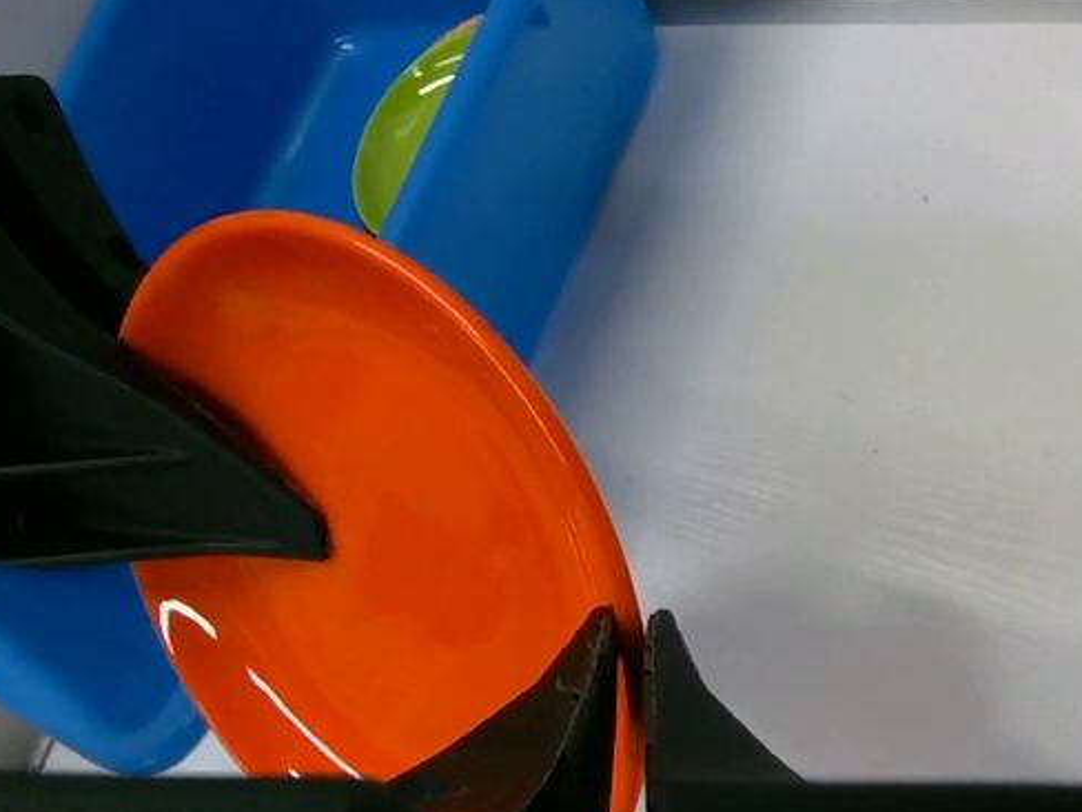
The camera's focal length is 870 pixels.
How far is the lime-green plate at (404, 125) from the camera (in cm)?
56.7
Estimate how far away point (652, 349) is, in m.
0.479
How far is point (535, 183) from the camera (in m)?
0.443
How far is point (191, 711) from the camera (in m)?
0.351
